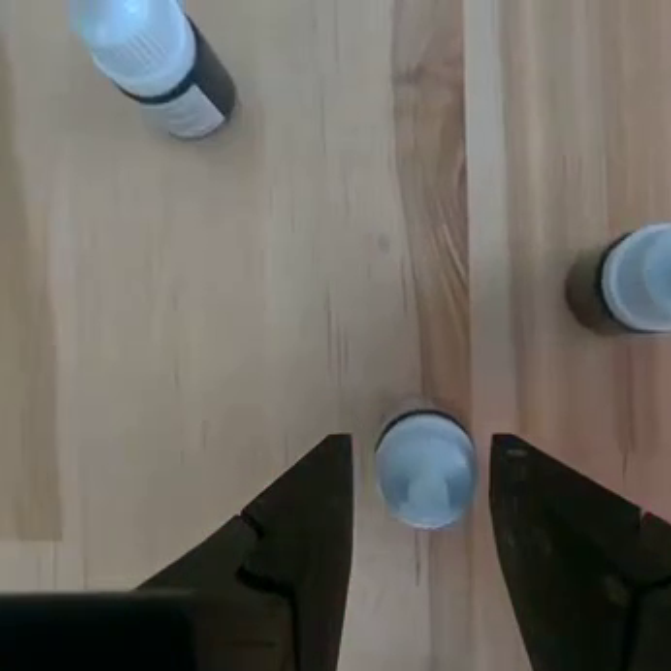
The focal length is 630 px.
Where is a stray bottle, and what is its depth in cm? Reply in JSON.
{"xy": [656, 282], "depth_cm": 9.6}
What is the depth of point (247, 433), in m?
0.143
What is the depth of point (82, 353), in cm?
14.5
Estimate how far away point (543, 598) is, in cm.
8.0
